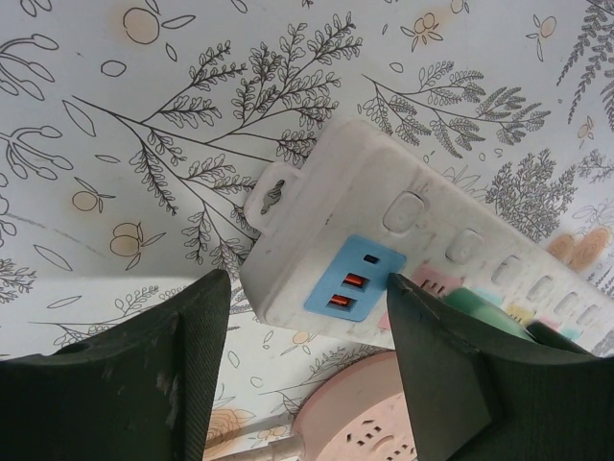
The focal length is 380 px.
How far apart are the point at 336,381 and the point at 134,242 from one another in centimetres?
14.2

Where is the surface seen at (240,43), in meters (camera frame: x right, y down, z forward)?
(-0.019, -0.057, 0.113)

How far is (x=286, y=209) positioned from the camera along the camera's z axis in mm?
140

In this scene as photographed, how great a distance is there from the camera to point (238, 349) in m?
0.178

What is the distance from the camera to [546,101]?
0.179 m

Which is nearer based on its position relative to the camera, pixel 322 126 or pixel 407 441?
pixel 322 126

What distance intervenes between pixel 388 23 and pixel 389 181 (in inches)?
2.18

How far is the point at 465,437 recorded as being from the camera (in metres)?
0.073

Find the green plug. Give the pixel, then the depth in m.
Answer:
[484, 309], 0.148 m

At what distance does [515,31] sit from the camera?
152mm

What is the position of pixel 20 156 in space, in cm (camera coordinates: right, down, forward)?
(-8.0, -2.1, 10.5)

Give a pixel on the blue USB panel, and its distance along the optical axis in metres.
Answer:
(353, 279), 0.141 metres

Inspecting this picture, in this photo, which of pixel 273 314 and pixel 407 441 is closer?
pixel 273 314

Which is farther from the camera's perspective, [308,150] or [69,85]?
[308,150]

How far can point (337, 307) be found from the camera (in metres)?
0.146

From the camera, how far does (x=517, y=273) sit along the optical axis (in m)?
0.188

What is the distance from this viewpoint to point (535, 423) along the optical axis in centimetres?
5.5

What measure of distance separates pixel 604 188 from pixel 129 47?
0.923 ft

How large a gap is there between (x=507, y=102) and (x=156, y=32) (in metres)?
0.149
